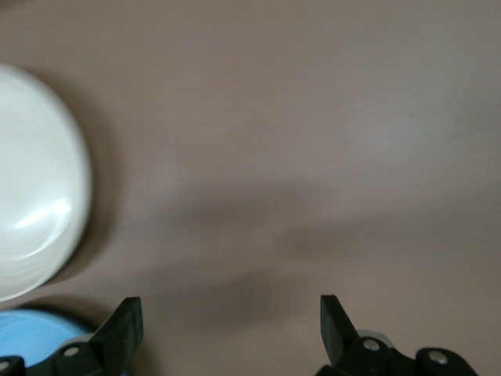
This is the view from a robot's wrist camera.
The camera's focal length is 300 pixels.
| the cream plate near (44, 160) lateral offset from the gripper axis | Left 174 mm |
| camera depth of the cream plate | 268 mm |
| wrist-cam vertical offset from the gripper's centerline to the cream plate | Up 73 mm |
